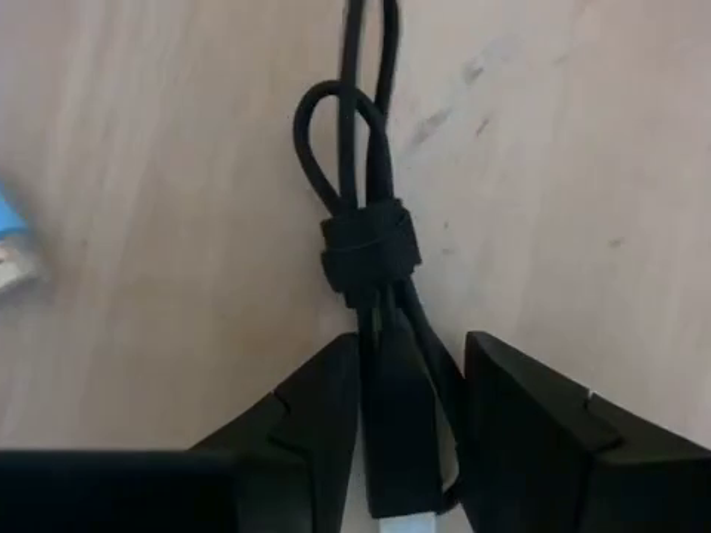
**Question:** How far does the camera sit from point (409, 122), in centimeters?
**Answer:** 11.2 centimeters.

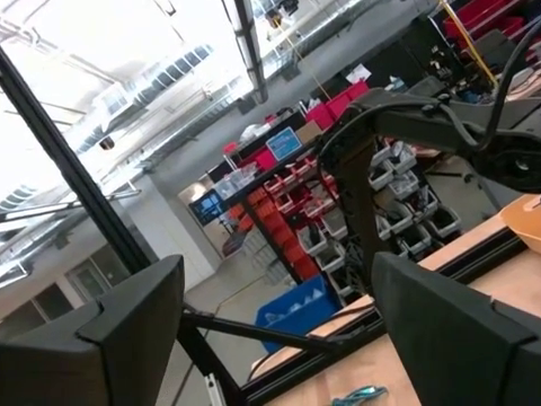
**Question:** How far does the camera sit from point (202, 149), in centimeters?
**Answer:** 506.3 centimeters.

